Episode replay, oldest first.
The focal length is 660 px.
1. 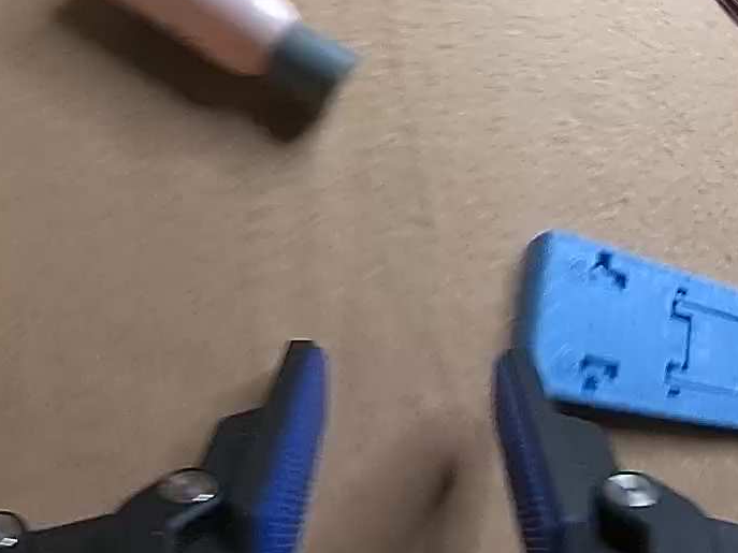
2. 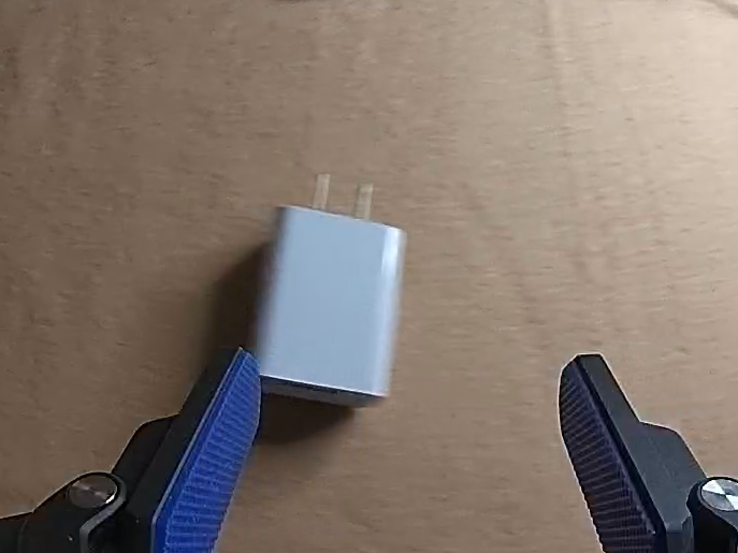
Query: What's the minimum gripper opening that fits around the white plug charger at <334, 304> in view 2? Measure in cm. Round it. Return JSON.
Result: {"answer_cm": 3}
